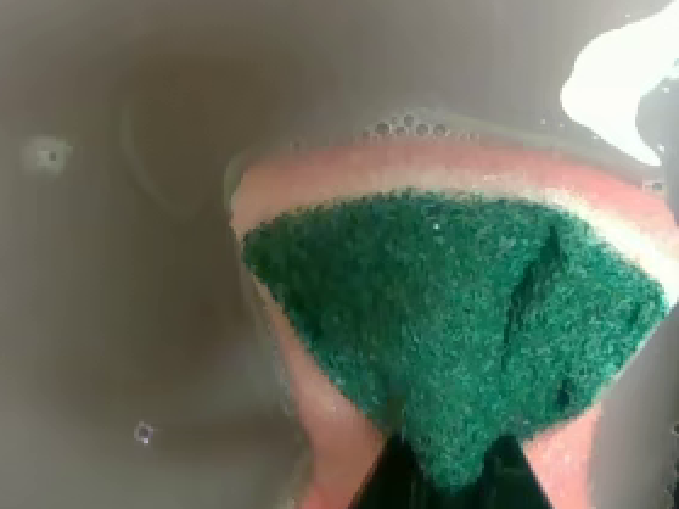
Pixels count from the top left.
I'd like the distance from the camera to the sponge at x=458, y=305. Report lengths in cm. Reply in plain English.
Answer: In camera coordinates, the sponge at x=458, y=305 has a depth of 9.2 cm.
I'd like the distance from the camera to the spot at x=161, y=232. Report lengths in cm. Reply in plain English.
Answer: In camera coordinates, the spot at x=161, y=232 has a depth of 10.8 cm.
I'd like the distance from the camera to the spot at x=288, y=403. Report lengths in cm. Reply in plain English.
Answer: In camera coordinates, the spot at x=288, y=403 has a depth of 11.2 cm.
I'd like the distance from the camera to the spot at x=560, y=283. Report lengths in cm. Reply in plain English.
Answer: In camera coordinates, the spot at x=560, y=283 has a depth of 9.2 cm.
I'd like the distance from the camera to the spot at x=587, y=410. Report lengths in cm. Reply in plain English.
Answer: In camera coordinates, the spot at x=587, y=410 has a depth of 9.8 cm.
I'd like the distance from the camera to the spot at x=361, y=305. Report lengths in cm. Reply in plain English.
Answer: In camera coordinates, the spot at x=361, y=305 has a depth of 9.4 cm.
